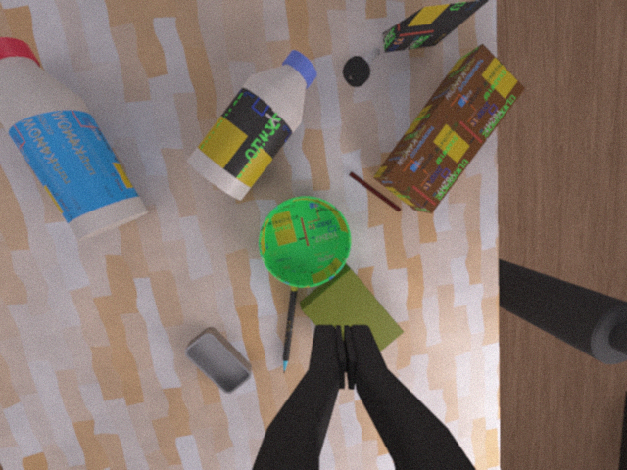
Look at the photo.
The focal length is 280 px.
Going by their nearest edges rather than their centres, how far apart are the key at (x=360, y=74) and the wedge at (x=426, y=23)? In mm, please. 5
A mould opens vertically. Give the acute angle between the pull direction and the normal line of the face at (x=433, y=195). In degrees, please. 0
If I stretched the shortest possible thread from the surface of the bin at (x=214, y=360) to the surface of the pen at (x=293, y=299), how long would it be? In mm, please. 36
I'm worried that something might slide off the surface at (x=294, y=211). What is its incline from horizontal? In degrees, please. 0
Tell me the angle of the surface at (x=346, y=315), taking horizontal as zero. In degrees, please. 0
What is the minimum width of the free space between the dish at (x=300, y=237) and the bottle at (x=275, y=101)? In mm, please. 29
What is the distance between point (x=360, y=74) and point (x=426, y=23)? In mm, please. 70
